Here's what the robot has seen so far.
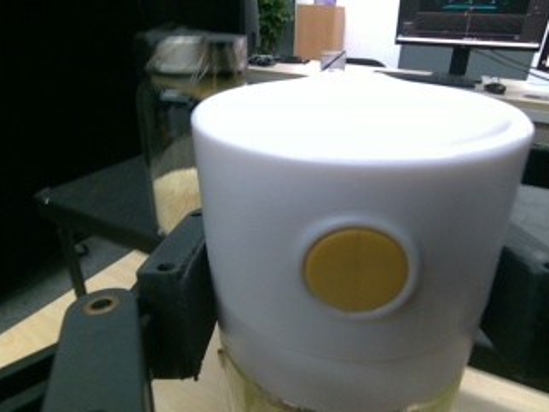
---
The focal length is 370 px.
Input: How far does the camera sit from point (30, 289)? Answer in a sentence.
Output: The image puts point (30, 289) at a depth of 4.4 feet.
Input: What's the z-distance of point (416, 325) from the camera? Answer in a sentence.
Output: The camera depth at point (416, 325) is 0.2 feet.
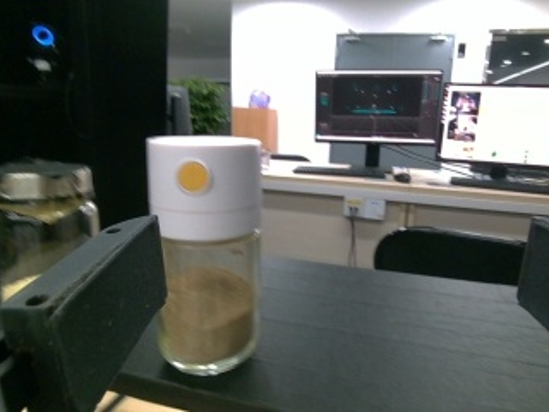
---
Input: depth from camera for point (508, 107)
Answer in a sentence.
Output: Point (508, 107) appears at a camera distance of 4.9 feet.
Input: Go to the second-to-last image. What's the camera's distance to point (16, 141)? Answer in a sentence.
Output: Measured from the camera, point (16, 141) is 4.0 feet away.
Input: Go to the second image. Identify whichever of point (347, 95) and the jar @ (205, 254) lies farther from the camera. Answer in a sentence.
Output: In terms of distance to the camera, between point (347, 95) and the jar @ (205, 254) the larger belongs to point (347, 95).
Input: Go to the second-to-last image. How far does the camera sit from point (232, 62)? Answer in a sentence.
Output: Point (232, 62) sits 0.6 feet from the camera.
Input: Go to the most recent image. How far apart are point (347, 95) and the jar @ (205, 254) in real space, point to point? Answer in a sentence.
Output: A straight line from point (347, 95) to the jar @ (205, 254) would be 5.7 feet long.
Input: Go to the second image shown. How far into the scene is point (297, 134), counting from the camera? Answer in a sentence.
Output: Point (297, 134) has a depth from the camera of 15.5 feet.
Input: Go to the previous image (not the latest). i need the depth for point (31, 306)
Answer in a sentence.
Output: From the look of it, point (31, 306) is 4.2 feet from the camera.
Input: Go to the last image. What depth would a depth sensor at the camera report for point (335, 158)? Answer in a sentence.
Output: Point (335, 158) is at a depth of 14.5 feet.
